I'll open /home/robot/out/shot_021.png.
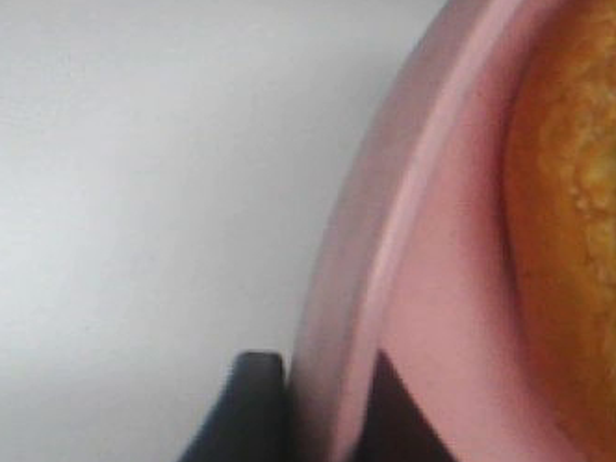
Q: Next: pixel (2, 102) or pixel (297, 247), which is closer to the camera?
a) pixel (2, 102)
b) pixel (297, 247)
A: a
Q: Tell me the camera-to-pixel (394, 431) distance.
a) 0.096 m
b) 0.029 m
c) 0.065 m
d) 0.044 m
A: a
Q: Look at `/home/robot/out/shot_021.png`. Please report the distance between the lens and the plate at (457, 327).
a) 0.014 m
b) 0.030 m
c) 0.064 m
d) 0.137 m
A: d
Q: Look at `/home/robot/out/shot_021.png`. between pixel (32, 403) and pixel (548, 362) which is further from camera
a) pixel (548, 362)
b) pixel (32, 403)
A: b
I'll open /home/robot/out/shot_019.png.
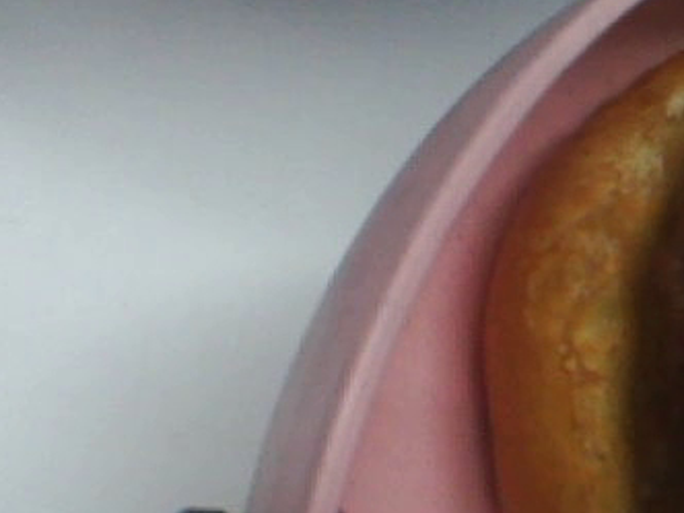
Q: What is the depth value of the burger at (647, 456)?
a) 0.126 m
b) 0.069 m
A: a
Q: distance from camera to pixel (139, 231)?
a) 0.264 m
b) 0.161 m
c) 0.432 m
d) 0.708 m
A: a
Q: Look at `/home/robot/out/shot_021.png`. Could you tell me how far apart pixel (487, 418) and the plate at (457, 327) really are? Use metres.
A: 0.015 m
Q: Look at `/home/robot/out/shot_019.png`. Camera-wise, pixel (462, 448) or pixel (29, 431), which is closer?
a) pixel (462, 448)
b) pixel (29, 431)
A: a
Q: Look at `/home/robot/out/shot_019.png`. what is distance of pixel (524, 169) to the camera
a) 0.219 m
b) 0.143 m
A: b
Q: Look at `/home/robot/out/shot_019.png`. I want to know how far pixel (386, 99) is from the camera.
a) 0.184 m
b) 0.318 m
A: b
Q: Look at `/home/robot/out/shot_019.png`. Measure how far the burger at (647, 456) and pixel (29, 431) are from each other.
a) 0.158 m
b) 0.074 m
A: a
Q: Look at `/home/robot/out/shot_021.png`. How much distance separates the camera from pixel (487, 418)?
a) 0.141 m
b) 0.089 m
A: a
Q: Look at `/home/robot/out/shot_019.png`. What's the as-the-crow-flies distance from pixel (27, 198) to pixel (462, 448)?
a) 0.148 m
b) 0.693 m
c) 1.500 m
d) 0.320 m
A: a
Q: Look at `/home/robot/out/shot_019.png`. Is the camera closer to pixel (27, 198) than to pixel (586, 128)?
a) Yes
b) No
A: b
